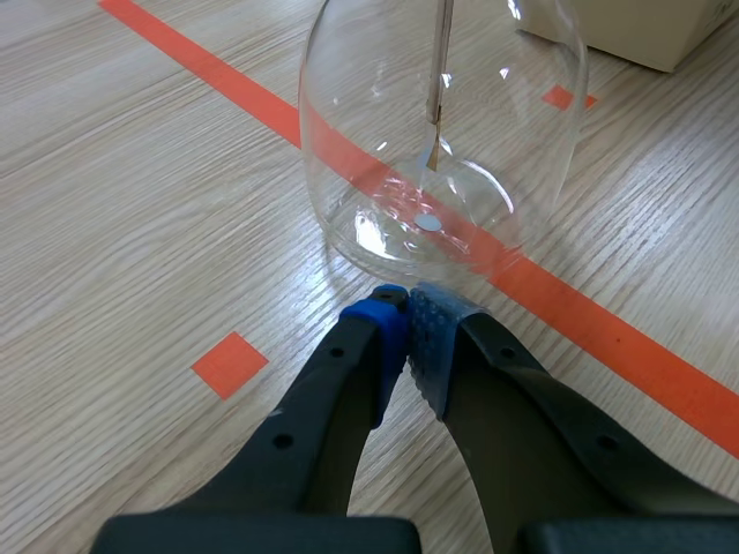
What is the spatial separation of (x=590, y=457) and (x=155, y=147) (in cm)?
24.0

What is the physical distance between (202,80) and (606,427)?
27.8cm

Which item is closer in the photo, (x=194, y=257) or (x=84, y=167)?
(x=194, y=257)

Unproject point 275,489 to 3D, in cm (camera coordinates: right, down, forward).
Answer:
(-1.5, 3.2, 7.2)

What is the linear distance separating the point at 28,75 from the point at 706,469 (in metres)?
0.396

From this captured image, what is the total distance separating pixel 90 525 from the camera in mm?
134

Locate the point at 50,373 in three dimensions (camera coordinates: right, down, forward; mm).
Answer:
(-117, 32, 163)

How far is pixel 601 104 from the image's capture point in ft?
0.769

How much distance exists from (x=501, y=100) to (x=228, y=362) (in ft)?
0.625

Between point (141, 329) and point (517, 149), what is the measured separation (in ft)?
0.603

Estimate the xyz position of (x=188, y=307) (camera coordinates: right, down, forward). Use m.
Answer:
(-0.071, 0.008, 0.177)

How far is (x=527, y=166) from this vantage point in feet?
0.690

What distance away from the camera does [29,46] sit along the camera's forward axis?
11.95 inches

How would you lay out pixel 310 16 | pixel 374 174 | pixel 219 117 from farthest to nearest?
1. pixel 310 16
2. pixel 219 117
3. pixel 374 174

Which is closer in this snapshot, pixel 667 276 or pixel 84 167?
pixel 667 276

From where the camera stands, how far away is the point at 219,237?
0.644 ft

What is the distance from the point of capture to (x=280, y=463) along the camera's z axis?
3.05 inches

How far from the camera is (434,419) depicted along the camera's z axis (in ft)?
0.480

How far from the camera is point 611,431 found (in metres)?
0.084

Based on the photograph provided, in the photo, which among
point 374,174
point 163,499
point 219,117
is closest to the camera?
point 163,499

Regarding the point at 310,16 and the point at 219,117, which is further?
the point at 310,16

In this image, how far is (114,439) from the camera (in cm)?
14.8

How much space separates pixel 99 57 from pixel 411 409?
303 millimetres
